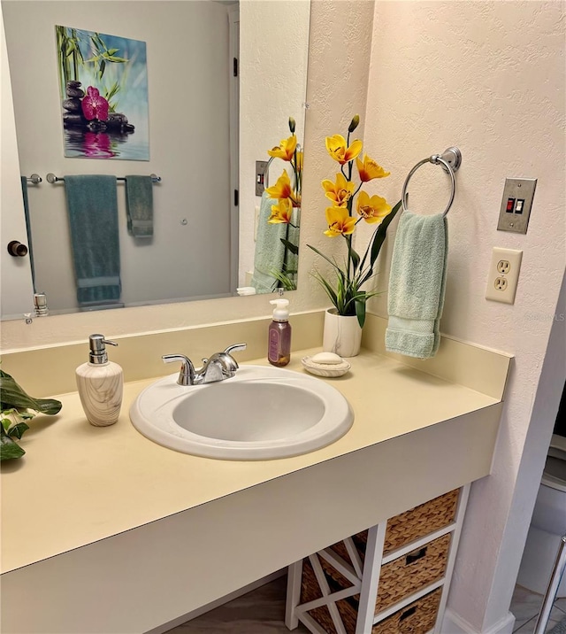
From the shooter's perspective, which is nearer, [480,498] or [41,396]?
[41,396]

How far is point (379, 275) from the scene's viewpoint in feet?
4.88

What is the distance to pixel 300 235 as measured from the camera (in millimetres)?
1419

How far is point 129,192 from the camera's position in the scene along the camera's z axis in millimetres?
1118

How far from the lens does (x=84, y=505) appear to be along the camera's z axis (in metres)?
0.78

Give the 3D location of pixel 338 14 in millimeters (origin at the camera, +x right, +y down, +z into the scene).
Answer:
(142, -778, 1316)

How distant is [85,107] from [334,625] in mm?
1435

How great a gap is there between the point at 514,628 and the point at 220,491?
49.5 inches

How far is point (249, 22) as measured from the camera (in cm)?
122

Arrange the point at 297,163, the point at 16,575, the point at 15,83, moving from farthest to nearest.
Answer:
the point at 297,163 → the point at 15,83 → the point at 16,575

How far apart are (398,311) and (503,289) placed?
248mm

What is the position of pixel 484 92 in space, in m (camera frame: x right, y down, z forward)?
(0.46, -0.51, 1.16)

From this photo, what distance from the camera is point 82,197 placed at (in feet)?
3.50

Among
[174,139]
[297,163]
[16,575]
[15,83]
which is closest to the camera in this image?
[16,575]

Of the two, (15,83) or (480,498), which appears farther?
(480,498)

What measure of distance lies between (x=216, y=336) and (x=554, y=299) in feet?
2.58

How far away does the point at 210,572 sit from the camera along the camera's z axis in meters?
0.85

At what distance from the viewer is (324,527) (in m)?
0.98

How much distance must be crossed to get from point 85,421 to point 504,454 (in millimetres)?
971

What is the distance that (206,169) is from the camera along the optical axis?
4.00 feet

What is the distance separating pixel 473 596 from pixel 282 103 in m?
1.40

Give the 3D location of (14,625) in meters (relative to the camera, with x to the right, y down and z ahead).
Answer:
(-0.36, 0.41, 0.69)
